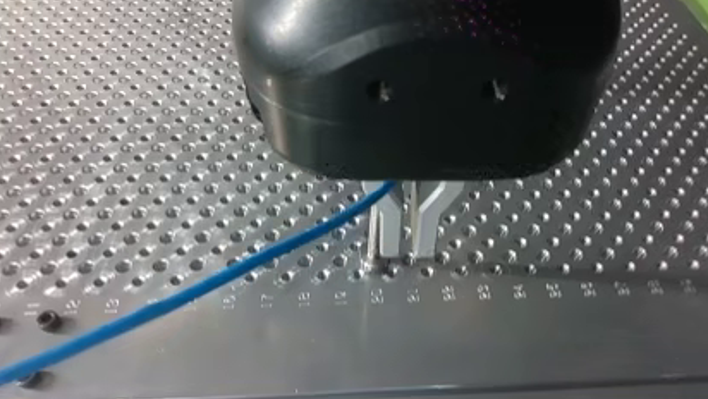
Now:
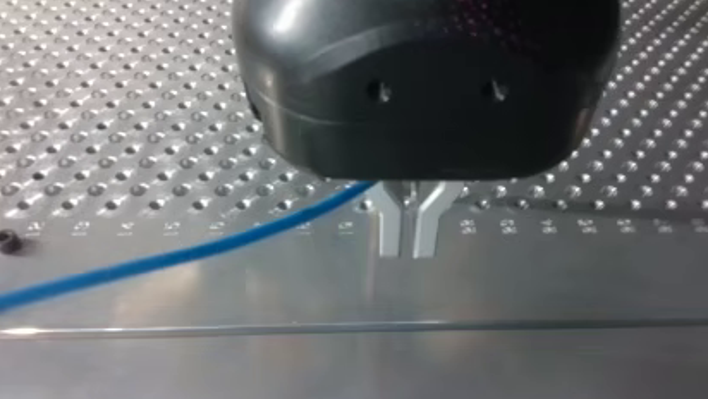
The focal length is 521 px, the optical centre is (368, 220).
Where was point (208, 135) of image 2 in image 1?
[219, 207]
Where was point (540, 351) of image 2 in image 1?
out of view
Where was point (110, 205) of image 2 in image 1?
[136, 281]
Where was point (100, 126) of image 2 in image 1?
[123, 201]
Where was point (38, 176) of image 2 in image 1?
[71, 252]
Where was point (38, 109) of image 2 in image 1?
[67, 186]
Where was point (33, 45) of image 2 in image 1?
[57, 118]
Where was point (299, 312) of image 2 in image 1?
[301, 381]
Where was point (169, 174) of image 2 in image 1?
[185, 249]
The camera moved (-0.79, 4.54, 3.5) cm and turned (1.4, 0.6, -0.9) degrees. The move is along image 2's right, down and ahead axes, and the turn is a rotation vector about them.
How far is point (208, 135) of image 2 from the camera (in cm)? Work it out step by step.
In image 1: (219, 207)
Lens distortion: small
With the camera's turn undone = (219, 207) rotated by (-1.4, -0.6, 0.9) degrees = (213, 217)
Disparity in y = 217 - 135 = 82 px
Pixels from centre = 217 - 220 = -3 px
Depth = (focal length × move down - pixels from centre × move ahead) / disparity = (521 × 4.54 - (-3) × 3.5) / 82 = (2365.34 - (-10.5)) / 82 = 2375.84 / 82 = 29.0 cm
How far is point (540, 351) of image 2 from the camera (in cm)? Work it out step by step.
In image 1: out of view, so can't triangulate
Depth by eye ≈ 21.0 cm
